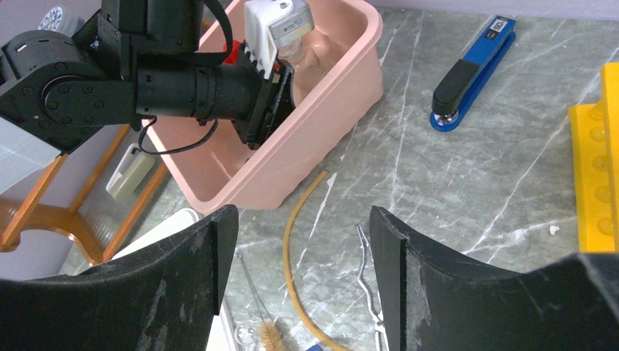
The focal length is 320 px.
Operator: If I crop a thin strip at a time from the left side, which of the blue stapler near x=471, y=73 or the tan hose near x=287, y=248 stays in the picture longer?
Robot: the blue stapler
Operator: Looking from the camera, on which side of the blue stapler near x=471, y=73 would you fail to find the tan hose near x=287, y=248, left or right?
Robot: right
Operator: If you counted objects on each side of the photo's vertical midline, which side's count, right or left, would include the yellow rack near x=596, y=168?
Robot: right
